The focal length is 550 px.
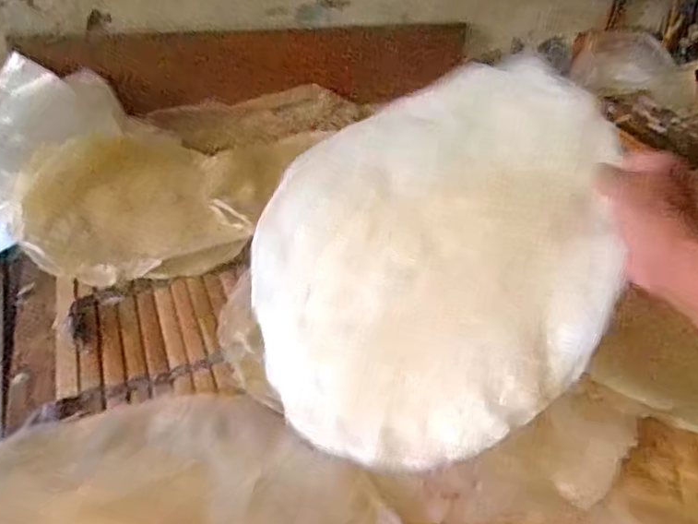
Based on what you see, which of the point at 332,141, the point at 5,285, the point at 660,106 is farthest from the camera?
the point at 660,106

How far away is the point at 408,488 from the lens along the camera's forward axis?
479 mm

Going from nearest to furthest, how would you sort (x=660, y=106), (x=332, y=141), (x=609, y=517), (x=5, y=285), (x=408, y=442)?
1. (x=408, y=442)
2. (x=609, y=517)
3. (x=332, y=141)
4. (x=5, y=285)
5. (x=660, y=106)

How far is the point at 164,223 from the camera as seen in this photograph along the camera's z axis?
2.846ft

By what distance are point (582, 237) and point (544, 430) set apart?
0.723 feet

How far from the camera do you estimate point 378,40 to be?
1234 mm

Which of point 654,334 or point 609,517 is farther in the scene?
point 654,334

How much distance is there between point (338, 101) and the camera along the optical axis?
48.43 inches

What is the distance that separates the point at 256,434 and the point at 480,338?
267 millimetres

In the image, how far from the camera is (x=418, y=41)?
1.267 m

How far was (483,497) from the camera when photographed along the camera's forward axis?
0.469 metres

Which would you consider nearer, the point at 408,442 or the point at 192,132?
the point at 408,442

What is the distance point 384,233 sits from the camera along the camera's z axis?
47.7cm

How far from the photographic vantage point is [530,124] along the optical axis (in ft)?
1.411

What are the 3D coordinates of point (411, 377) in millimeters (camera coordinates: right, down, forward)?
(47, 85, 403)

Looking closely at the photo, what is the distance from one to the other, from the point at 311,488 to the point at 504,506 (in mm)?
170

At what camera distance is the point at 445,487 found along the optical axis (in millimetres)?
477

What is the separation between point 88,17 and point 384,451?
0.976m

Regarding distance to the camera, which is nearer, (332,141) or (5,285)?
(332,141)

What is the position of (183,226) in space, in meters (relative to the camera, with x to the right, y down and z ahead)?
(-0.253, -0.054, 0.864)

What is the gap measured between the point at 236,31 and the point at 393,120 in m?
0.730

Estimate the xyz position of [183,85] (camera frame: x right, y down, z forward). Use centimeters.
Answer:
(-31.9, -34.4, 109.8)

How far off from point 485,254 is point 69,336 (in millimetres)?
521
